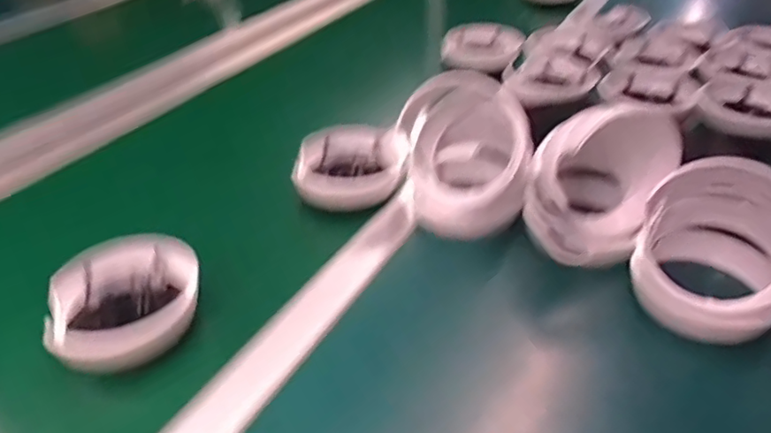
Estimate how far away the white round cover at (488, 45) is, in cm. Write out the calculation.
Endpoints: (442, 40), (518, 52)
Real size ≈ 11.7 cm
Apparent size = sqrt((518 - 442)^2 + (52 - 40)^2) = 77 px
Focal length ≈ 600 px
Distance from the camera = focal length * real size / apparent size = 600 * 11.7 / 77 = 91.2 cm
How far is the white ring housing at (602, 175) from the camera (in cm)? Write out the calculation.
Endpoints: (600, 105), (600, 267)
Real size ≈ 14.4 cm
Apparent size = 267 - 105 = 162 px
Distance from the camera = focal length * real size / apparent size = 600 * 14.4 / 162 = 53.3 cm
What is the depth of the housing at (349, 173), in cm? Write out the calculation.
Endpoints: (292, 169), (405, 169)
Real size ≈ 12.3 cm
Apparent size = 405 - 292 = 113 px
Distance from the camera = focal length * real size / apparent size = 600 * 12.3 / 113 = 65.3 cm
